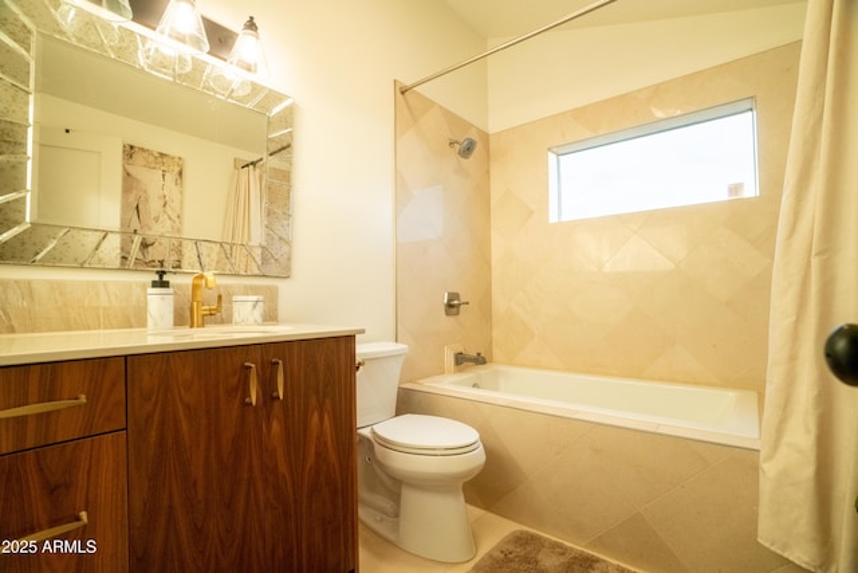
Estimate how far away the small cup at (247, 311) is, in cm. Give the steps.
Edge pixels: (231, 310), (264, 310)
Physical size ≈ 11.7 cm
Size in pixels = 264 - 231 = 33 px
Focal length ≈ 380 px
Distance = focal length × physical size / size in pixels = 380 × 11.7 / 33 = 134.7 cm
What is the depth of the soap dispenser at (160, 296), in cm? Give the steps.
Edge pixels: (160, 270), (160, 329)
Physical size ≈ 17.6 cm
Size in pixels = 329 - 270 = 59 px
Distance = focal length × physical size / size in pixels = 380 × 17.6 / 59 = 113.4 cm
